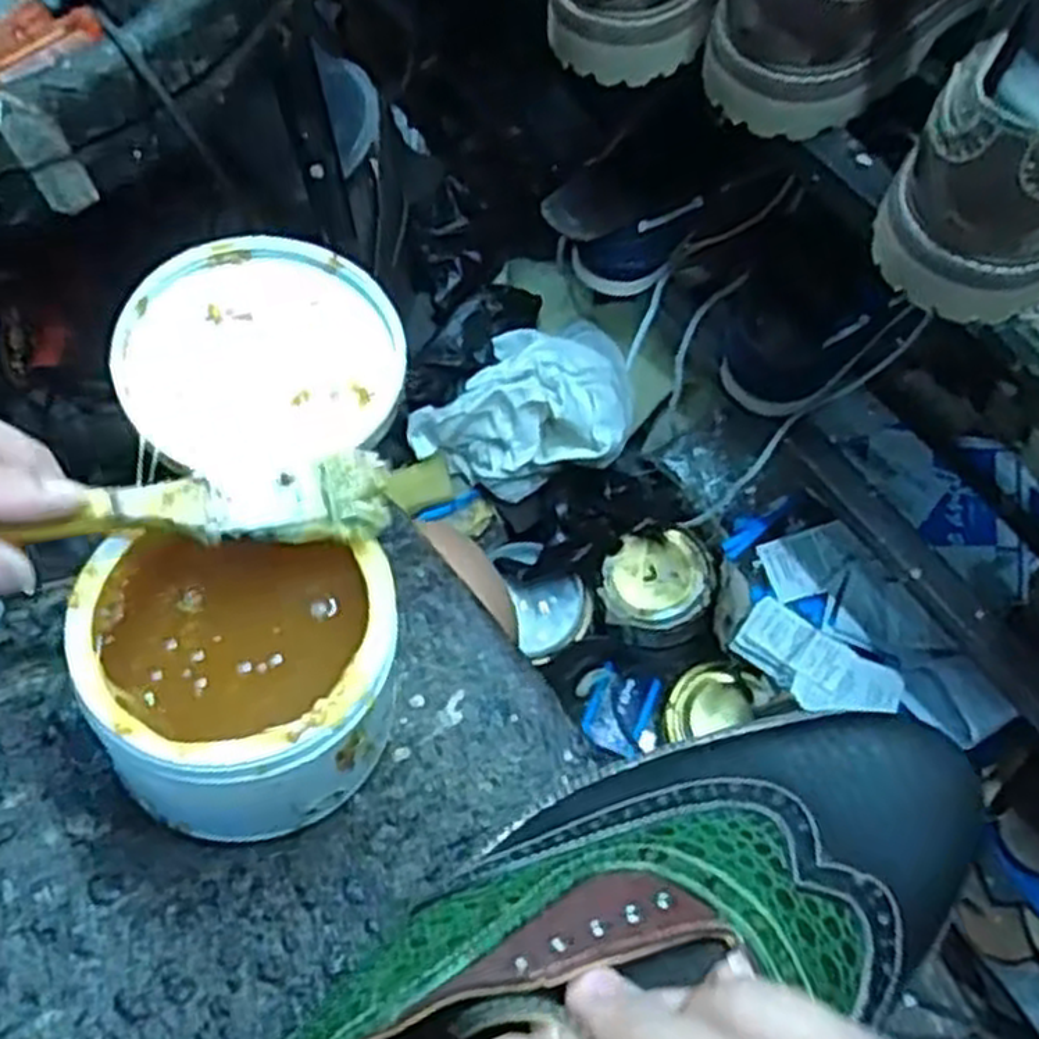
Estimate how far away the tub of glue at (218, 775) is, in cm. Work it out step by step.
Opposite edges: (64, 654), (397, 654)
True span ≈ 11.5 cm
Span in pixels = 397 − 64 = 333 px
Focal length ≈ 1010 px
Depth = focal length × true span / span in pixels = 1010 × 11.5 / 333 = 34.9 cm
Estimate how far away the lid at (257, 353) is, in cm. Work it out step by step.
Opposite edges: (108, 353), (407, 353)
True span ≈ 11.7 cm
Span in pixels = 407 − 108 = 299 px
Depth = focal length × true span / span in pixels = 1010 × 11.7 / 299 = 39.5 cm
